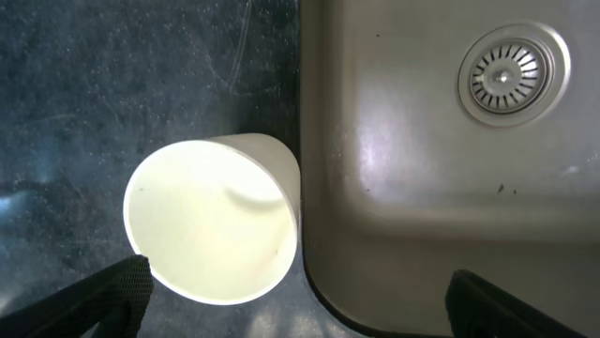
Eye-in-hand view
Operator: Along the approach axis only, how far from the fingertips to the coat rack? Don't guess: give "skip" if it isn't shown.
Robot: skip
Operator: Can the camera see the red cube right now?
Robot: Nope
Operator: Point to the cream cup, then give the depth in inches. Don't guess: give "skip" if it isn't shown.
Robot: [216, 222], 7.0 in
